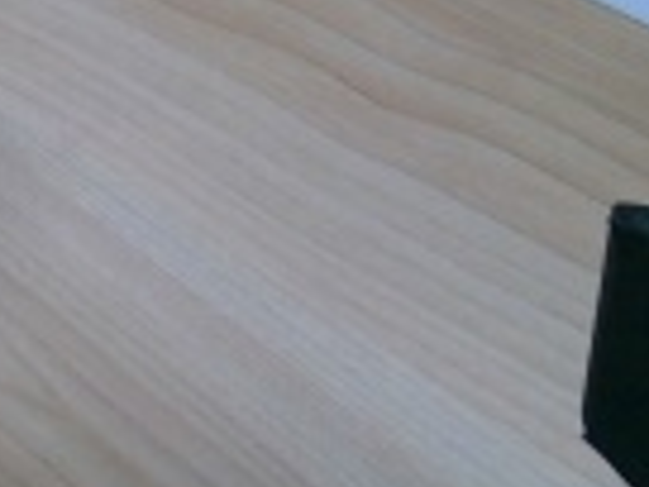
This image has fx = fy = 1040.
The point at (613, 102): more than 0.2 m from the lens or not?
yes
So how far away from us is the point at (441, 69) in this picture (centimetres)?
approx. 26.4 cm
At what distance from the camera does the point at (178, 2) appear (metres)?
approx. 0.261 m
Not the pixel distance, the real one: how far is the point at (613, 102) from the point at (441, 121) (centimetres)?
approx. 4.3 cm
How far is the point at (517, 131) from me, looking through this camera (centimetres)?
approx. 25.8 cm
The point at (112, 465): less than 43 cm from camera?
yes
